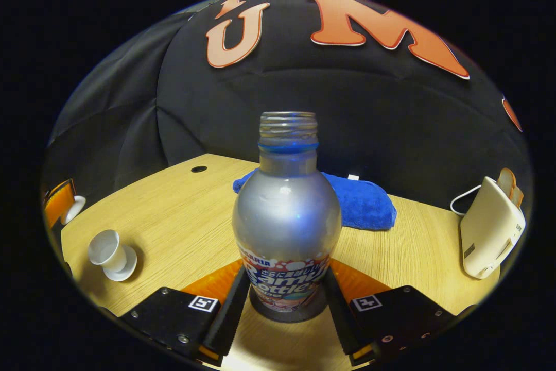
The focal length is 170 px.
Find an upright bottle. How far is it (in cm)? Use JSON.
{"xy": [287, 216], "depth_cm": 6.9}
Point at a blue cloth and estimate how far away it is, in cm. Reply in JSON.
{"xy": [365, 205], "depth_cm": 23.5}
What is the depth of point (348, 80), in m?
0.21
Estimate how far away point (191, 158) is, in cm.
54.3
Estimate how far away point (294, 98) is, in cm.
28.1
